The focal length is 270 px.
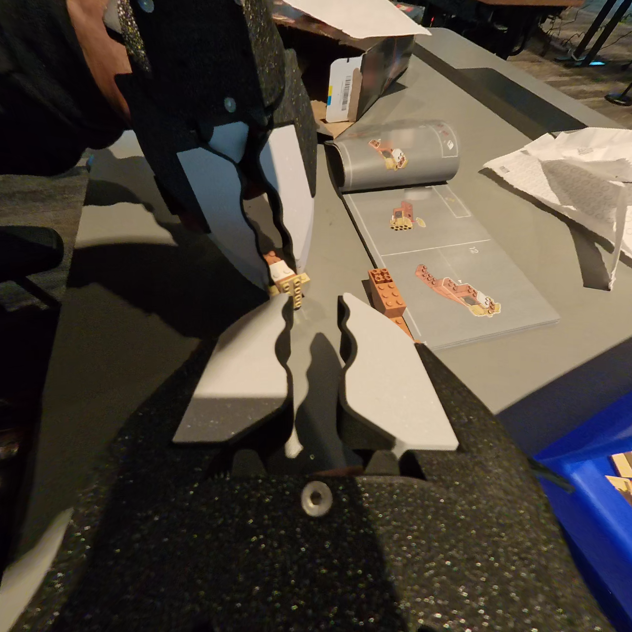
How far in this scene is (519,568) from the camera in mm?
42

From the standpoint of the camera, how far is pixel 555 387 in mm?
184

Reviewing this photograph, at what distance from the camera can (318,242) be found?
24.6 centimetres

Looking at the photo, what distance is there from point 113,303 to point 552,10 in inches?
123.33

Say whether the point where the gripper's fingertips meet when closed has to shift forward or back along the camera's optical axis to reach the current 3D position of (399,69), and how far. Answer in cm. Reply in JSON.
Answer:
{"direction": "forward", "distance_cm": 29.9}

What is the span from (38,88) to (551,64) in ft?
16.294

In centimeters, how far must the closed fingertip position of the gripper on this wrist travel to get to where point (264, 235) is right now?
13.0

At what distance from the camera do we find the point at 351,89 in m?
0.338

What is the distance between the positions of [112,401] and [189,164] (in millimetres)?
146

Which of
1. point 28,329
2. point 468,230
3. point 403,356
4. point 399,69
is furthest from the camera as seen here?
point 399,69

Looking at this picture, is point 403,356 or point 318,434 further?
point 318,434

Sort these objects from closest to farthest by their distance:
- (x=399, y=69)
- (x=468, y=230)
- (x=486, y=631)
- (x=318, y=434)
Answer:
(x=486, y=631)
(x=318, y=434)
(x=468, y=230)
(x=399, y=69)

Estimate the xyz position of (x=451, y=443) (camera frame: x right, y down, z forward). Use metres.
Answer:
(0.032, 0.031, 0.064)

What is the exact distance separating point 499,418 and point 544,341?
80mm

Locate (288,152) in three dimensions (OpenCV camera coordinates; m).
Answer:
(-0.016, -0.096, 0.156)

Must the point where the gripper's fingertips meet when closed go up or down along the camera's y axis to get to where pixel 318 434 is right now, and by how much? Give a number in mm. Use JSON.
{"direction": "down", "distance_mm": 81}

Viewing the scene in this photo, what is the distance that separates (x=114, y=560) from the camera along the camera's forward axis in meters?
0.042

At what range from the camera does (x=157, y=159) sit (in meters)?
0.131

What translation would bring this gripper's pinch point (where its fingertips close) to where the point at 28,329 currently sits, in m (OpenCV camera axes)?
(-0.205, 0.020, 0.046)

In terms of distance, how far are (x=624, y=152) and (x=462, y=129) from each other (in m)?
0.186

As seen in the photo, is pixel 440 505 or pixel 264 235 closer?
pixel 440 505

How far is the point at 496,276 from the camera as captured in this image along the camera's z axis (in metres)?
0.230

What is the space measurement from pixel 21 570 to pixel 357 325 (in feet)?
0.621

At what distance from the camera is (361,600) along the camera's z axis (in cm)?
3.9

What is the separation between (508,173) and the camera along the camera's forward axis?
31.2 cm

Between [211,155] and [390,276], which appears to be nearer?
[211,155]

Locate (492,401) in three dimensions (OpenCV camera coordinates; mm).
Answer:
(117, 57, 176)
